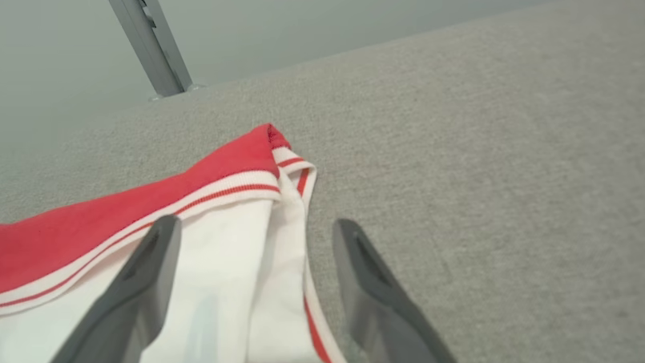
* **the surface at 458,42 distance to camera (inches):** 11.4
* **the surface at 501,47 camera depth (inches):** 10.6
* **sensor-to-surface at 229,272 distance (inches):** 5.5
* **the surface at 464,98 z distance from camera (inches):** 8.9
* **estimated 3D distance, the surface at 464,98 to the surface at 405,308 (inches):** 6.8
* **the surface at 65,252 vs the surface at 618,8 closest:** surface at 65,252
